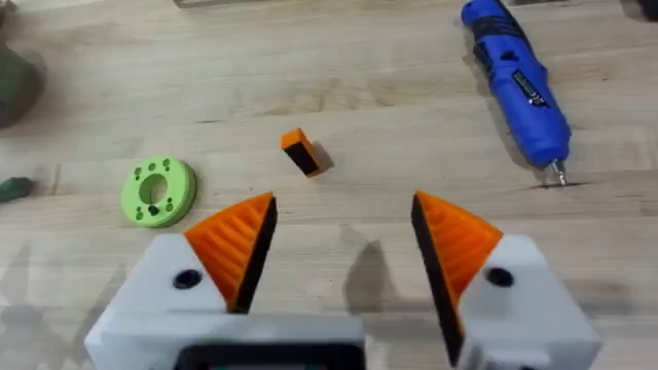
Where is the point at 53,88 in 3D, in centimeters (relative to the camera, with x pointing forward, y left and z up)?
(55.5, 41.3, 13.4)

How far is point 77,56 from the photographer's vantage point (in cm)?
56.6

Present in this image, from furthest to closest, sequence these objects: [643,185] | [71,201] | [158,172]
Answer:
[71,201] > [158,172] > [643,185]

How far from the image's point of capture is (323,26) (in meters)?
0.491

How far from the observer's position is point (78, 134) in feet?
1.698

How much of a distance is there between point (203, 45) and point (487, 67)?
37.2cm

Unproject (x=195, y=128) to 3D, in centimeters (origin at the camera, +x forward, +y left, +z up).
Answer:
(48.1, 17.6, 6.4)

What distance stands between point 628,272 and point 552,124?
149 millimetres

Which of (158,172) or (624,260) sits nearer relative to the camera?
(624,260)

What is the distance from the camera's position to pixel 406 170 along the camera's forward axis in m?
0.409

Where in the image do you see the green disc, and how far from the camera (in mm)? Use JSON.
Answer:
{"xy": [157, 190], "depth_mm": 461}

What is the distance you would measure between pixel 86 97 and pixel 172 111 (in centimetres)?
14.7

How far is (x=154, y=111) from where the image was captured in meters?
0.503

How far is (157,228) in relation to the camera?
448mm

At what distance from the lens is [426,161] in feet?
1.336

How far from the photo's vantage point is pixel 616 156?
1.214 feet

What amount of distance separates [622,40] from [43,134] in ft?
2.417

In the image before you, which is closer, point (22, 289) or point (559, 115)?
point (559, 115)

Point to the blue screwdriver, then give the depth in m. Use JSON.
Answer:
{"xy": [516, 82], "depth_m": 0.372}
